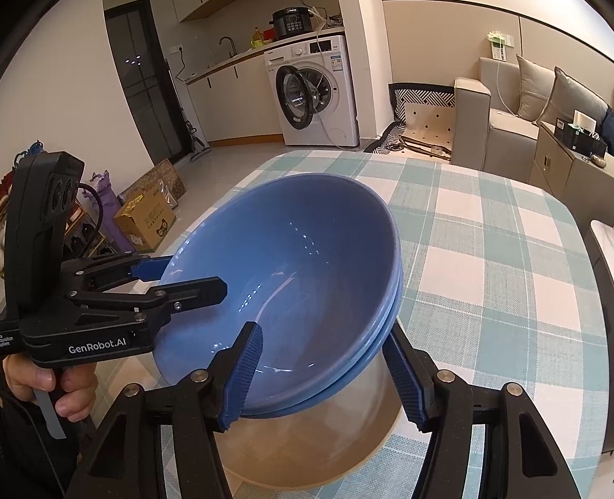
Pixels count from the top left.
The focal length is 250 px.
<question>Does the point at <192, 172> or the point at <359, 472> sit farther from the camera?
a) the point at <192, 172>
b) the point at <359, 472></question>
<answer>a)</answer>
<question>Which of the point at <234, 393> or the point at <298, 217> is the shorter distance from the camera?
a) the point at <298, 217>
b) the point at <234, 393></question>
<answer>b)</answer>
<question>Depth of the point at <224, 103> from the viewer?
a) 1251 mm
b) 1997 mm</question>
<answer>b)</answer>
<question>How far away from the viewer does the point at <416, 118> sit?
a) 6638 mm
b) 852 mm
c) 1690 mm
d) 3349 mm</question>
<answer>c)</answer>
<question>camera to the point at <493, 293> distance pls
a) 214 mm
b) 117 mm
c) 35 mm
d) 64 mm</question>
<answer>a)</answer>
